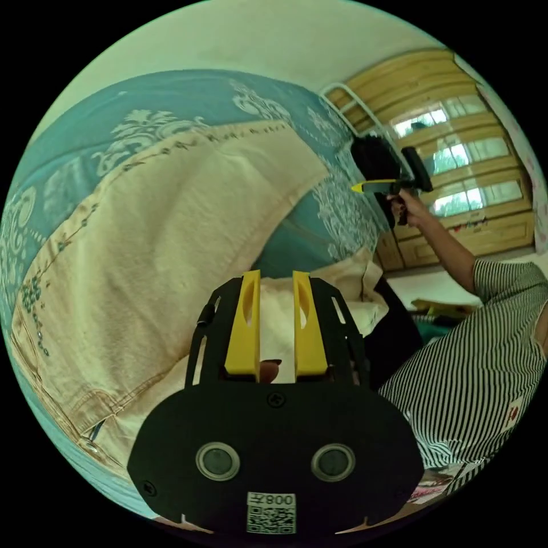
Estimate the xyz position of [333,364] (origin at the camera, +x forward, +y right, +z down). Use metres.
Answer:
(0.063, 0.025, 0.037)

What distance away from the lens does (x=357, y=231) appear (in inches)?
19.33

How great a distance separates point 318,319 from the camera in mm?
84

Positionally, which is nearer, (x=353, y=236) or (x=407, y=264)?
(x=353, y=236)

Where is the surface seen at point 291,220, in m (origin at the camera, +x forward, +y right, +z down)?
(0.327, 0.032, -0.126)

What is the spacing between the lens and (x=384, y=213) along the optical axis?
586 millimetres

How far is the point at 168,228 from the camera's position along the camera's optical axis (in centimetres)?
18.8

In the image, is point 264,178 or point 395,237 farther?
point 395,237

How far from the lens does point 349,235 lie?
452mm

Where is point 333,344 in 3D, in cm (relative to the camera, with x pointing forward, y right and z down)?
(7.1, 2.7, 3.1)

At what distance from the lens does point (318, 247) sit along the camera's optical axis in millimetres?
362

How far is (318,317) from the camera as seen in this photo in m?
0.085

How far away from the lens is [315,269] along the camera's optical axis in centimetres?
34.2

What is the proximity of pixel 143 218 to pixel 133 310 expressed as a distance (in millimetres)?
125

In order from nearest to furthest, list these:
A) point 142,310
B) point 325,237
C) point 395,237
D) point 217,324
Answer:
point 217,324 < point 142,310 < point 325,237 < point 395,237

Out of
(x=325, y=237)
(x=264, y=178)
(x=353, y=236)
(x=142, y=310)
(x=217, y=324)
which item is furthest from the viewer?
(x=353, y=236)

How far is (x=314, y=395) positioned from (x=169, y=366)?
0.202 metres

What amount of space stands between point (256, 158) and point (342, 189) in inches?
13.52

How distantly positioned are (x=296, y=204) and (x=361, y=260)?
0.268m

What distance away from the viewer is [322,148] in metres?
0.489

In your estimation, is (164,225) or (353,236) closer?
(164,225)

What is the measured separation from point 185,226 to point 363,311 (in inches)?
14.96
